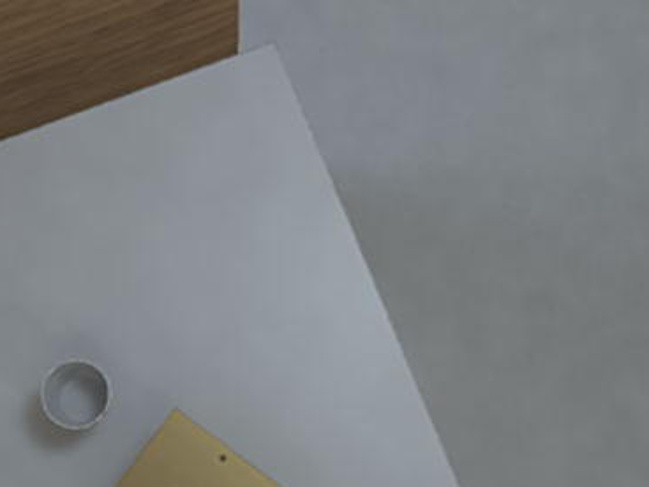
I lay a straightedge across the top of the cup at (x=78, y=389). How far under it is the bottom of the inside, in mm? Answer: ~45 mm
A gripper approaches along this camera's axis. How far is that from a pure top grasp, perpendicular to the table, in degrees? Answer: ~14 deg
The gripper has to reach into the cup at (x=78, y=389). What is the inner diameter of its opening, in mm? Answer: ~55 mm
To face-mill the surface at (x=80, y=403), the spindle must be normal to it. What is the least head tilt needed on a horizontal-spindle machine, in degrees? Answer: ~90 deg
